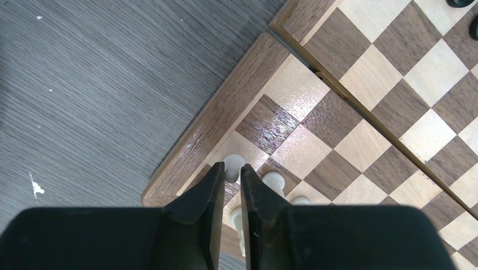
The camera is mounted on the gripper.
**side-to-side offset of the cream pawn seen at (x=233, y=160) from fingertips
(Unit: cm)**
right 0.2

